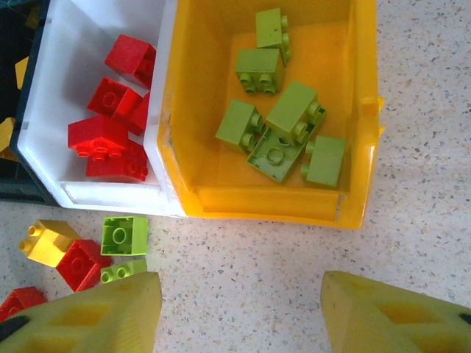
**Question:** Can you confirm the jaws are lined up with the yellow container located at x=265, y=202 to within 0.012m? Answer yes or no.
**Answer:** no

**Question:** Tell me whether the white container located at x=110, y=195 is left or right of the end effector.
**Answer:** left

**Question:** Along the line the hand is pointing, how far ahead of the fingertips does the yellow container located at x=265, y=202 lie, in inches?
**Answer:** ~3.6in

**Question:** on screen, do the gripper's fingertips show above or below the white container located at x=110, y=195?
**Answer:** below

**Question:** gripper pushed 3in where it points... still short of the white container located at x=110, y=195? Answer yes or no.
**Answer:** yes

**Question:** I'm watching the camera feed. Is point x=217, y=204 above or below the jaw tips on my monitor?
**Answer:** above

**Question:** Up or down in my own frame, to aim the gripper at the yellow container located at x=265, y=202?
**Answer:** down

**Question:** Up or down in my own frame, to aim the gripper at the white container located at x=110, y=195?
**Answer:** down

